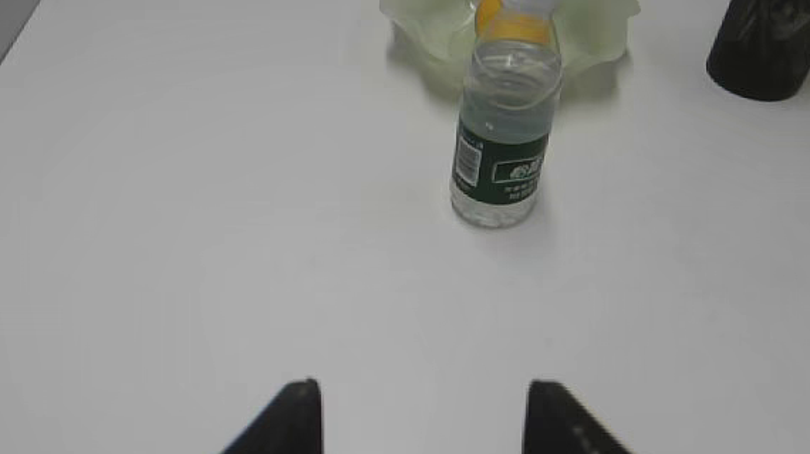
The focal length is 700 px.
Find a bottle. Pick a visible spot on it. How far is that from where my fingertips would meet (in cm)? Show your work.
Where the fingertips would meet: pixel (422, 450), depth ~ 12.0 cm
Bottle: pixel (512, 84), depth ~ 39.3 cm
Forward = object depth - fingertip depth = 39.3 - 12.0 = 27.3 cm
Right of the fingertips ~ 5.7 cm
Down from the fingertips ~ -12.6 cm
Distance = sqrt(forward**2 + right**2 + down**2) = sqrt(27.3**2 + 5.7**2 + (-12.6)**2) = 30.6 cm
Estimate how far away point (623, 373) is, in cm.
40.1
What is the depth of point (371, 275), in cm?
44.3
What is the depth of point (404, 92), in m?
0.572
